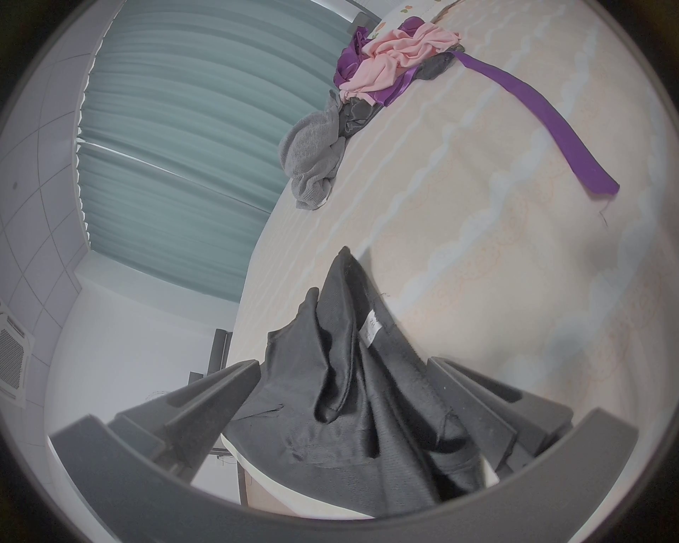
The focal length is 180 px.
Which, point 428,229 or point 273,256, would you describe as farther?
point 273,256

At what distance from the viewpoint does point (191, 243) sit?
67.67 inches

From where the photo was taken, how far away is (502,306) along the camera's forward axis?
70 millimetres

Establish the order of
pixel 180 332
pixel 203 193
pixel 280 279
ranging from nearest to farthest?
pixel 280 279 → pixel 203 193 → pixel 180 332

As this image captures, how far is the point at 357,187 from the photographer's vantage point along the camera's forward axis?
0.239 meters

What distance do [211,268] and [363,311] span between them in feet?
8.259

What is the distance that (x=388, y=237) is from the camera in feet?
0.521

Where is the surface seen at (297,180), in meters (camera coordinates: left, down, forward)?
(0.077, -0.171, 0.319)

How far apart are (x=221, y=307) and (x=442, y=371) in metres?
2.912

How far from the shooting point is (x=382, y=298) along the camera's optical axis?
138mm

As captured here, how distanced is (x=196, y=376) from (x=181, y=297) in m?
1.079

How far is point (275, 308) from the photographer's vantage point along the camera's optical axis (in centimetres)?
37.8

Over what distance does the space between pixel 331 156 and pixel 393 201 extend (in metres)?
0.251

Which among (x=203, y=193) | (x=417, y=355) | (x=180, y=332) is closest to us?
(x=417, y=355)

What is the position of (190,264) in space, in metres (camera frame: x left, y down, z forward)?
(1.872, -0.090, 1.917)

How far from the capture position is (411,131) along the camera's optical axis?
0.571ft

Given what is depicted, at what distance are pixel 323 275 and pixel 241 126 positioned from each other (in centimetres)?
155.8

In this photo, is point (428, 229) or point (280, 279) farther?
point (280, 279)

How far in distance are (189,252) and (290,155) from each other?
2214mm

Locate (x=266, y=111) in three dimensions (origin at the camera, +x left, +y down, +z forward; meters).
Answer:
(0.538, -1.180, 1.033)

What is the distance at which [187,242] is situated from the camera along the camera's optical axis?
66.90 inches

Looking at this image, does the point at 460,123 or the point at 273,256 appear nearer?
the point at 460,123

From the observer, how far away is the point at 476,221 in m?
0.093
